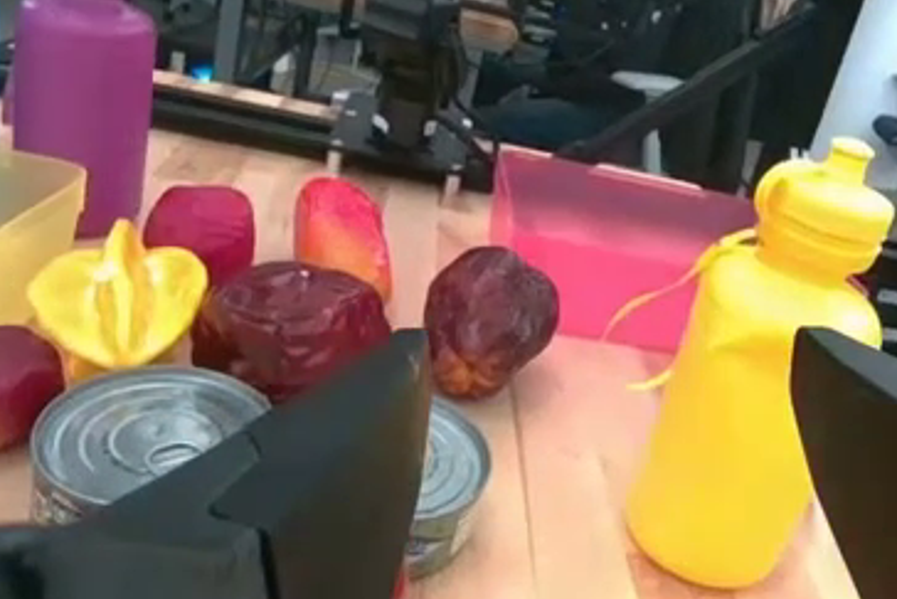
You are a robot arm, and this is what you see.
Suppose a toss meant for the purple bottle at pixel (x=85, y=35) hit the red fruit at pixel (x=341, y=242) instead. Did it go wide to the left or right of the target, as seen by the camera?
Options: left | right
right

Someone named the side of the purple bottle at pixel (x=85, y=35) that the red fruit at pixel (x=341, y=242) is on and got it right. Which side did they name, right or left?
Options: left | right
right

Calling sorted(objects, key=lambda o: o.y) on pixel coordinates with y pointing down, which is last, the purple bottle at pixel (x=85, y=35) or the red fruit at pixel (x=341, y=242)?
Options: the red fruit | the purple bottle
the red fruit

